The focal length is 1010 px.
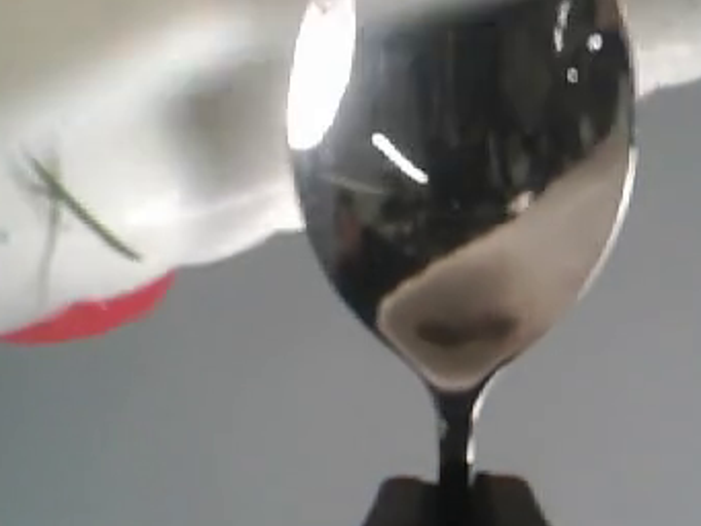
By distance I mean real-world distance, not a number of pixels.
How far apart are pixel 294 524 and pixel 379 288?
0.503m

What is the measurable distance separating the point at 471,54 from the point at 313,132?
0.064ft

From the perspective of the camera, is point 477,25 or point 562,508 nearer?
point 477,25

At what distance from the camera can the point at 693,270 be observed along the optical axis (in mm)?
593

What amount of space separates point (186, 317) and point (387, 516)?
510mm

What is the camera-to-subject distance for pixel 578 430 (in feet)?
1.960

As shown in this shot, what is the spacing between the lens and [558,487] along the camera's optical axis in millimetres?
598

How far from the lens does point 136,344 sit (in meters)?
0.604

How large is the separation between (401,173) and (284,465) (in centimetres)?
50.1

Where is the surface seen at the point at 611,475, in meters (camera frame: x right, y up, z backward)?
(0.157, -0.128, -0.596)

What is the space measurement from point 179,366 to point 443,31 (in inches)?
20.05

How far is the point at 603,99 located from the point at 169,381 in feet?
1.685

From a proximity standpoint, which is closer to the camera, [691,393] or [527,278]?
[527,278]

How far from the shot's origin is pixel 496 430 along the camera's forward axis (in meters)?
0.601

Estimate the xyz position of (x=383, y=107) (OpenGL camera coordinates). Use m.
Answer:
(0.004, 0.017, -0.112)

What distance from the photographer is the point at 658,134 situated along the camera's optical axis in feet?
1.950

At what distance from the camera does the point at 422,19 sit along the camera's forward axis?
0.364 ft

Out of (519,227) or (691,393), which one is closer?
(519,227)

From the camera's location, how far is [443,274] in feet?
0.379

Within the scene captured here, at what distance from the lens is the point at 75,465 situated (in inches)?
23.67

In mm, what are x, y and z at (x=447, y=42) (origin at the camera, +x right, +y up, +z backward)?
(11, 24, -111)
